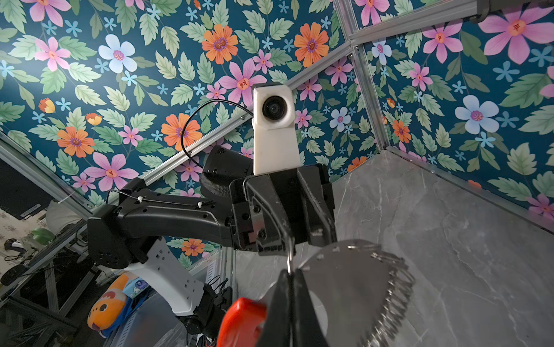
> Tell me how far into the scene the surface at (211, 135) sits, measured from the camera. Measure in inches.
25.5 inches.
> Give me the range from the camera to the surface at (88, 98). Measure in inches.
21.9 inches.
> I need to know: is the surface at (191, 181) nearer the camera than the surface at (500, 103) is?
No.
> Given 70 inches, is the surface at (142, 296) nearer the camera than that?
Yes.
